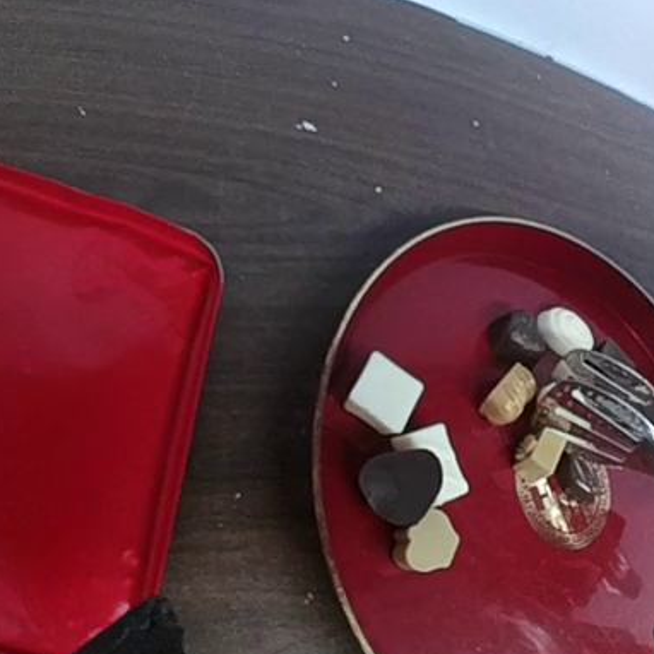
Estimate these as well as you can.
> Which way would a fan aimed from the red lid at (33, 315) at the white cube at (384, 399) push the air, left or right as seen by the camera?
right
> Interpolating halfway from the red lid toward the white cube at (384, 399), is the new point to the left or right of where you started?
right
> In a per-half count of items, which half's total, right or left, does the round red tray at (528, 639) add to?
right
